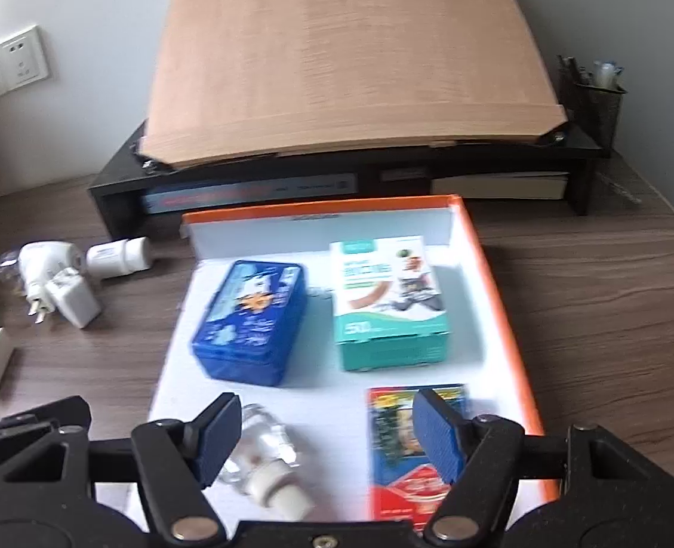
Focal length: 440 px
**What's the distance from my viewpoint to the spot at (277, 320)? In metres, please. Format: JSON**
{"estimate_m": 0.275}

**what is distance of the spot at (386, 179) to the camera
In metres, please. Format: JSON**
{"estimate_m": 0.456}

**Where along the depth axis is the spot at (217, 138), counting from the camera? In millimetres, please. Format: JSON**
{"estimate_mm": 346}

